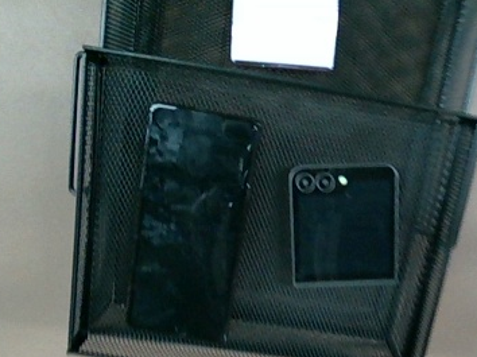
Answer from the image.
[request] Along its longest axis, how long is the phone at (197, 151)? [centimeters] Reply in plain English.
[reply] Best guess, 15.4 cm.
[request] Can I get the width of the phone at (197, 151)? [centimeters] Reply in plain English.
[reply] I'd say 6.8 cm.
